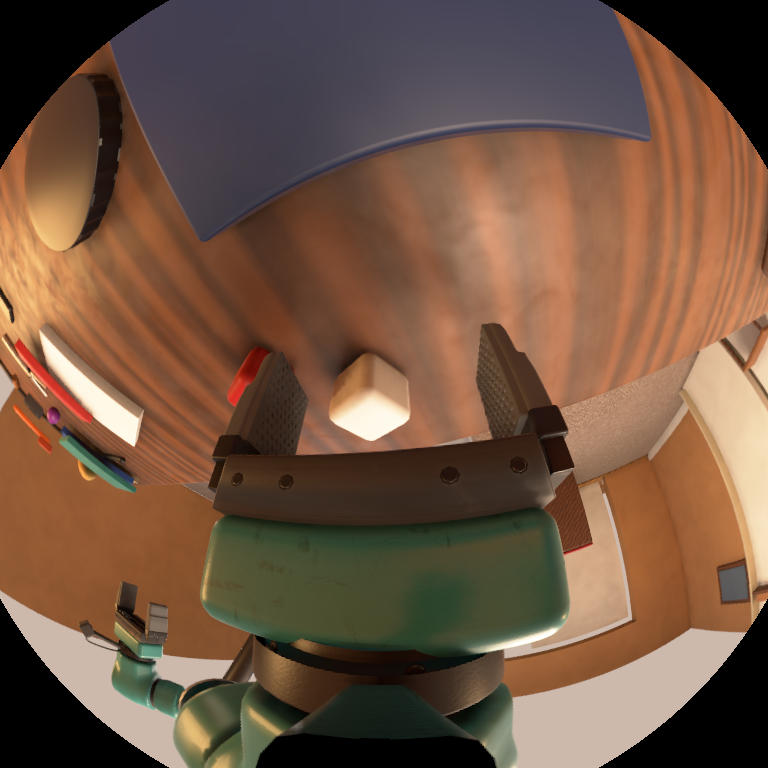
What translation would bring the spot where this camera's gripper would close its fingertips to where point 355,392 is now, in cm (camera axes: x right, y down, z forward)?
(-1.8, 1.4, 3.3)

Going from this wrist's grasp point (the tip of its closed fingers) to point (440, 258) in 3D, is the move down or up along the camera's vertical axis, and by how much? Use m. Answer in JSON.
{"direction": "up", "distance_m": 0.064}

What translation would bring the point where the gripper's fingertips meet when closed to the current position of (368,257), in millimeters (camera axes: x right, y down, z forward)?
(-9, -63, 9)

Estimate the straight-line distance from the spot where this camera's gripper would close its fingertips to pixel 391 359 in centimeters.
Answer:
6.6

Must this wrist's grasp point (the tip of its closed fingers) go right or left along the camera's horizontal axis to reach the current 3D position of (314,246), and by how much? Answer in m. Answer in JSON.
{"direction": "left", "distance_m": 0.040}

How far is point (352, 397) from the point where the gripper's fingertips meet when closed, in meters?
0.04

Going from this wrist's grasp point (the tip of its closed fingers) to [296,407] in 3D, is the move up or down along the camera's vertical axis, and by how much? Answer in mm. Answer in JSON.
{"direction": "down", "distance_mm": 21}

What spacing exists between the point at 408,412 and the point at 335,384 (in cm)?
5.9

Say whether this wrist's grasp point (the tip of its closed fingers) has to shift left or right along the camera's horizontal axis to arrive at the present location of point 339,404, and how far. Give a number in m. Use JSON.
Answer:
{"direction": "left", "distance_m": 0.029}

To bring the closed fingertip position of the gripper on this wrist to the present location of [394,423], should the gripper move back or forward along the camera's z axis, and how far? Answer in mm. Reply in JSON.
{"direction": "forward", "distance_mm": 47}

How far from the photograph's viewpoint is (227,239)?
125 millimetres

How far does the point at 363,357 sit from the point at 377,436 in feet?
0.19

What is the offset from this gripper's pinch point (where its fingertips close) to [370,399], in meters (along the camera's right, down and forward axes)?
(-0.008, 0.018, 0.030)

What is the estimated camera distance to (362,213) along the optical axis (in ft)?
0.40

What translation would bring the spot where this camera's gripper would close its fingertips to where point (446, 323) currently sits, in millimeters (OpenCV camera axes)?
(42, -32, 41)

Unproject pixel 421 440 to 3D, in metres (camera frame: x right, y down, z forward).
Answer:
(0.040, 0.060, 0.277)

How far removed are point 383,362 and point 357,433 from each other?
0.178ft

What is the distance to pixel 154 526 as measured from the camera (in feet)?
7.32

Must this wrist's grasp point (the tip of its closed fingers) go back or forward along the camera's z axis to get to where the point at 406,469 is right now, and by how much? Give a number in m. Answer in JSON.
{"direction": "back", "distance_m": 0.068}

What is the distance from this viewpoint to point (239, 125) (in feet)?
0.19
